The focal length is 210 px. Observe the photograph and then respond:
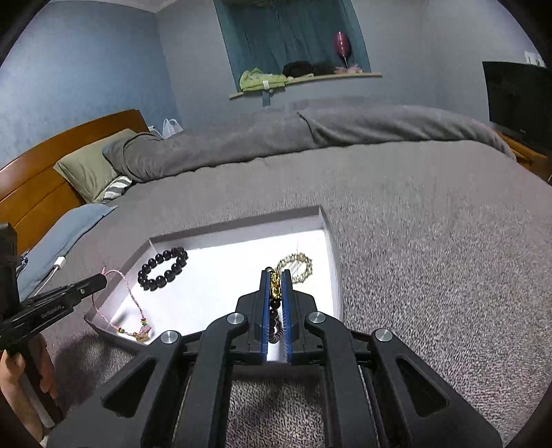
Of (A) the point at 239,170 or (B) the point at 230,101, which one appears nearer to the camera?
(A) the point at 239,170

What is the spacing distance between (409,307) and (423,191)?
0.235 m

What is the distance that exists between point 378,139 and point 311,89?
66.83 inches

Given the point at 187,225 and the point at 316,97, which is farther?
the point at 316,97

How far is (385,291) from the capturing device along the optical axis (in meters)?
0.164

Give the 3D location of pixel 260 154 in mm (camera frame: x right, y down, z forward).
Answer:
(-41, -242, 685)

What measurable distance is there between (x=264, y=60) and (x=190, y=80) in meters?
0.961

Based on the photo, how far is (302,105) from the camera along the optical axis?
1.023 meters

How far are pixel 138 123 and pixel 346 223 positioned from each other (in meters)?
1.879

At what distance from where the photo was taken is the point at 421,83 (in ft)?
4.772

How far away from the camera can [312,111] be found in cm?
65.9

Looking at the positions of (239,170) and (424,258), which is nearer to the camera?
(424,258)

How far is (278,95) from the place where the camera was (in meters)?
1.909

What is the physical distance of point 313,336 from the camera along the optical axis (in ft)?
0.228

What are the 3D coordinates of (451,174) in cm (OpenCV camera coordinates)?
(35.5, -10.3, 30.4)

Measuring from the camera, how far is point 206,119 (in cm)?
211.9

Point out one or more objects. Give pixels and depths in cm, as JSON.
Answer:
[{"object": "gold charm", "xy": [275, 284], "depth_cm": 11.7}]

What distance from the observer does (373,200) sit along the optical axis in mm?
302
